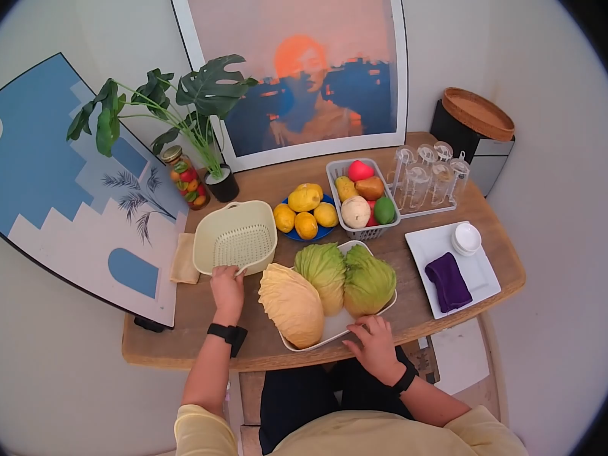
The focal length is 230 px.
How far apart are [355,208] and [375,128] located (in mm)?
452

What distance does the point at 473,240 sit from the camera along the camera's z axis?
0.527 meters

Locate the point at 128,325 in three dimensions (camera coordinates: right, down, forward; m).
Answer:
(-0.533, 0.298, 0.517)

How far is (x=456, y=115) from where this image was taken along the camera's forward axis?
685 mm

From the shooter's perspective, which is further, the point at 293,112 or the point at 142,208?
the point at 293,112

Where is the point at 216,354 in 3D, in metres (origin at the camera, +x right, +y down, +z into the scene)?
(-0.151, 0.223, 0.345)

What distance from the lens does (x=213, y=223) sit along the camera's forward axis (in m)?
0.598

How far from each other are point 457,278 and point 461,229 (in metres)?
0.142

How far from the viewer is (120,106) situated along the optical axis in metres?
0.362

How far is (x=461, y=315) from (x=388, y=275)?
30.3cm

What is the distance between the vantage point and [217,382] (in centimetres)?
31.3

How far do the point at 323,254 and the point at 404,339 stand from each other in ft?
0.929

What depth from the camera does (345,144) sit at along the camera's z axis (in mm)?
837

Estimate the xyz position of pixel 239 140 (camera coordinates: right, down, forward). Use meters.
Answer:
(-0.224, -0.313, 0.767)

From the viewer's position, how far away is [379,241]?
624 mm

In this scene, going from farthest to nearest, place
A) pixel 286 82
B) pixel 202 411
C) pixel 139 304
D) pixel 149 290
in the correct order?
pixel 286 82 > pixel 149 290 > pixel 139 304 > pixel 202 411

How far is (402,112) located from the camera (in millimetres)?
764

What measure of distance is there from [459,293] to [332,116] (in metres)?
0.683

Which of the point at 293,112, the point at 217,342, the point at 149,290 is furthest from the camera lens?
the point at 293,112

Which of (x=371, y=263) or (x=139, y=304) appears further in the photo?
(x=139, y=304)

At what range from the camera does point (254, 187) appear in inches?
32.53

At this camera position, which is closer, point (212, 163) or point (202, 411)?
point (202, 411)

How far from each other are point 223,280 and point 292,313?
0.546 feet
